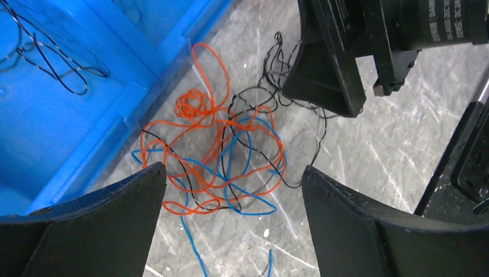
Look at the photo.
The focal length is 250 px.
> Is the blue bin seen at (67, 130) at a distance of less than 8 cm from the tips of the gripper fingers?
Options: No | Yes
No
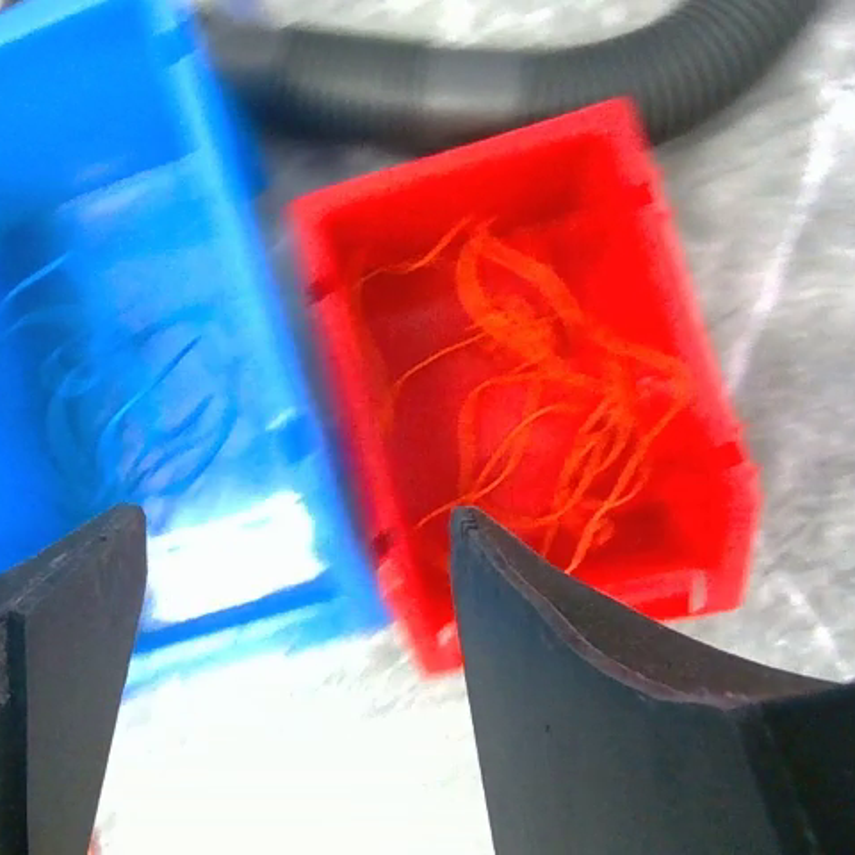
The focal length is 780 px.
> Is the black corrugated hose seen at (415, 97) at a distance of less than 9 cm from the tips of the gripper fingers?
Options: Yes | No
No
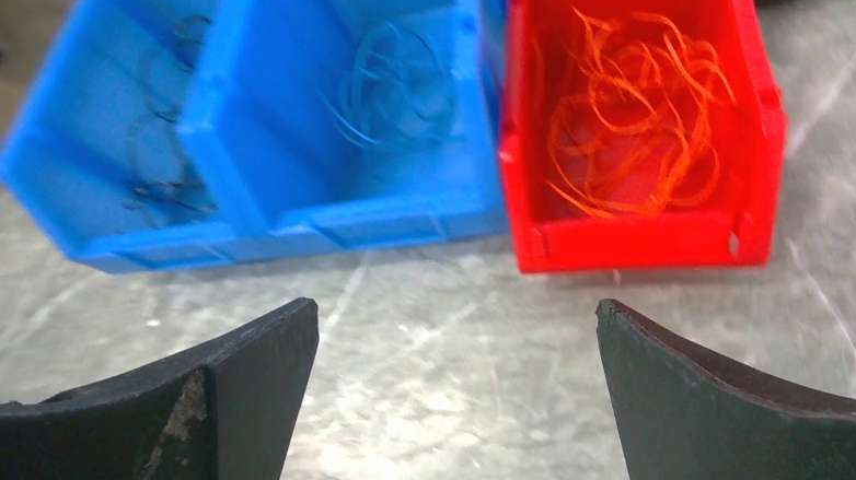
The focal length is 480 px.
> Is the blue bin seen at (272, 113) at a distance of less than 11 cm from the tips of the gripper fingers?
Options: Yes | No
No
